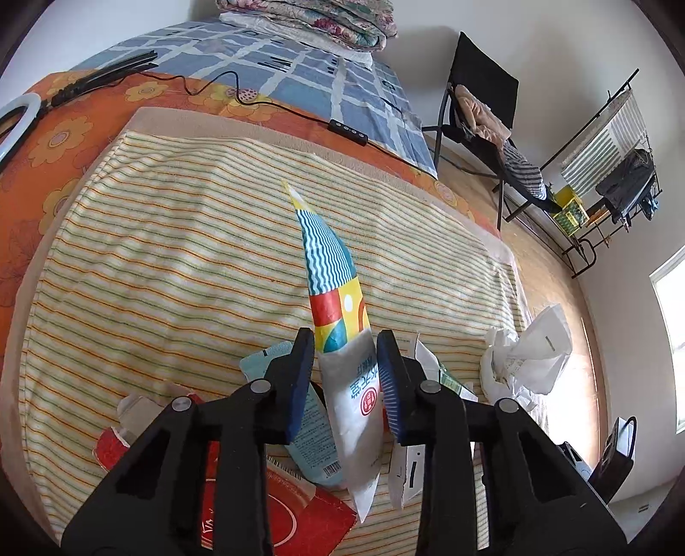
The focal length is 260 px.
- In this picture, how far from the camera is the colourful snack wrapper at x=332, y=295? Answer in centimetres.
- It's about 9.4 cm away.
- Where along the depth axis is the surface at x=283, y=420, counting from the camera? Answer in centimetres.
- Its depth is about 6.3 cm.
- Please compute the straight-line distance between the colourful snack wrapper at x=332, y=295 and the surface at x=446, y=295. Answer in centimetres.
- Looks like 21.9 cm.
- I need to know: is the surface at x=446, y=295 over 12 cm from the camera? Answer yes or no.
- Yes.
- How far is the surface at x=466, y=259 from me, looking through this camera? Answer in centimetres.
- I'd estimate 33.0 cm.
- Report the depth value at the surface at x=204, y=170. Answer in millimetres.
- Somewhere near 199 mm.
